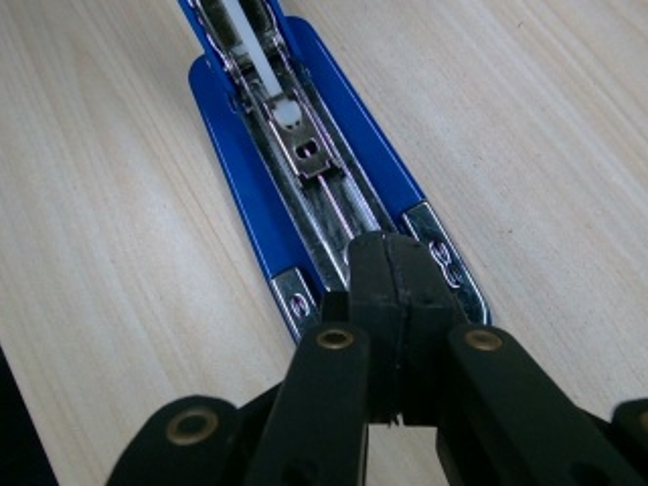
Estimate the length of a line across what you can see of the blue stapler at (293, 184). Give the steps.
Physical size ≈ 5.3 cm
Endpoints: (241, 213), (383, 135)
Size in pixels = √((383 − 241)² + (213 − 135)²) = 162 px
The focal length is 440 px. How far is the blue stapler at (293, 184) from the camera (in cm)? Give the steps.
Depth = focal length × physical size / size in pixels = 440 × 5.3 / 162 = 14.4 cm
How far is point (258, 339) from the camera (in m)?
0.143
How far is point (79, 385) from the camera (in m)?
0.142
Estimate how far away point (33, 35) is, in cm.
17.3
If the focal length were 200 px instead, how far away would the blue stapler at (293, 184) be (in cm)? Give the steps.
Depth = focal length × physical size / size in pixels = 200 × 5.3 / 162 = 6.5 cm
